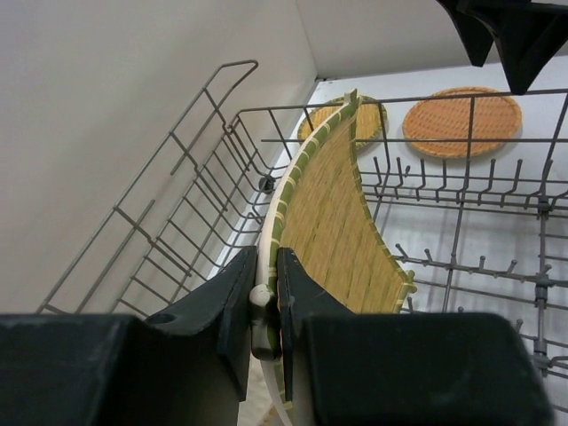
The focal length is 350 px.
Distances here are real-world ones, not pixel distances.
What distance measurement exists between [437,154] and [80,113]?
1.635 feet

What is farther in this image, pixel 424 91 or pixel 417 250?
pixel 424 91

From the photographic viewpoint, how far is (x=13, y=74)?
315 mm

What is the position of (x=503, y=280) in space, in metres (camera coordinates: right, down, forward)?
(0.266, 0.077, 0.419)

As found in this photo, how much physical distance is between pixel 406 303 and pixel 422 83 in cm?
49.3

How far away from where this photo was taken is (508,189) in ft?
1.613

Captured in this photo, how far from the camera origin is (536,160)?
50.5cm

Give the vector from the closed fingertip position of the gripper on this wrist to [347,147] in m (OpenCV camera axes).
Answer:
(0.046, -0.062, 0.078)

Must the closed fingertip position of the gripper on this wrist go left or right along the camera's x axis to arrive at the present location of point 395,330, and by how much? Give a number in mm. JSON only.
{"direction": "right", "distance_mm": 16}

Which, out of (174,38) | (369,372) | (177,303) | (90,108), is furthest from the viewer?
(174,38)

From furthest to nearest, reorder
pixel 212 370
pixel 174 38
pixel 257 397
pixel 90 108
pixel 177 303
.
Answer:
pixel 174 38, pixel 90 108, pixel 257 397, pixel 177 303, pixel 212 370

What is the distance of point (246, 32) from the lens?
0.606 m

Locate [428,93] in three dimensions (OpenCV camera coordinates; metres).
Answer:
(0.282, -0.246, 0.683)

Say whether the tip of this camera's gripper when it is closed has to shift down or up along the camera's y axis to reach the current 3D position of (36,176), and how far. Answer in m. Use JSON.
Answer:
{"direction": "up", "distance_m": 0.057}

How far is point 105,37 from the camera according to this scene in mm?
384

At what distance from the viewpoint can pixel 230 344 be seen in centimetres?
7.3

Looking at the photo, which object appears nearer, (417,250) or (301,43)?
(417,250)

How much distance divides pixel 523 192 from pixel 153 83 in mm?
523

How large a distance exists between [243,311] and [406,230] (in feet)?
1.483

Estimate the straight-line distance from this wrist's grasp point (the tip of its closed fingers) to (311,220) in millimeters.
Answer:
73

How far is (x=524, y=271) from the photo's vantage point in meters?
0.417

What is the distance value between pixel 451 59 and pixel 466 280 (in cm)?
53.4

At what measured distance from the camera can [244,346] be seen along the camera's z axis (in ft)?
0.329

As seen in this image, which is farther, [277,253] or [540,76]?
[540,76]

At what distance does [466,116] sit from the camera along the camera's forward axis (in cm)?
59.4

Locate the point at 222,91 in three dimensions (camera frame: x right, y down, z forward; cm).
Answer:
(-10.2, -20.1, 55.3)

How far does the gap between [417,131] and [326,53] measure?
371 millimetres
